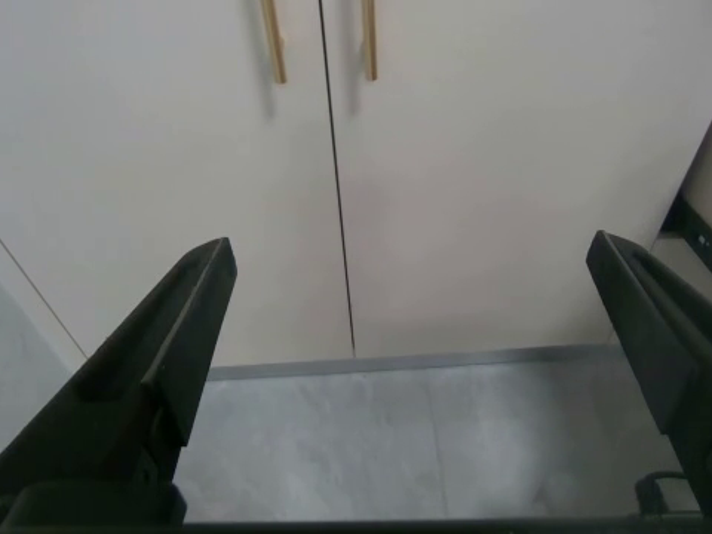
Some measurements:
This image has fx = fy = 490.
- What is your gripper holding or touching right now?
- Your gripper isn't holding or touching anything; its jaws are open and empty.
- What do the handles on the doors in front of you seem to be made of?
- Gold-coloured metal or wood
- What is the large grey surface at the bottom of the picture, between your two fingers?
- It is a grey floor that looks tiled.
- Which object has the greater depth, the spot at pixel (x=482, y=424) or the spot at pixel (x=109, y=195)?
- The farther one is the spot at pixel (x=482, y=424).
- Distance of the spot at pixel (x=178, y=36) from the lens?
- It's about 17.1 inches away.
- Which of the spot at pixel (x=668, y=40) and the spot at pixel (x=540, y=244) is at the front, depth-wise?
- Looks like the spot at pixel (x=668, y=40).
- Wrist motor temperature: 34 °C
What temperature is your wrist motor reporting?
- 34 °C
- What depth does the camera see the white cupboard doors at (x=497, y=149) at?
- It's 20.6 inches away.
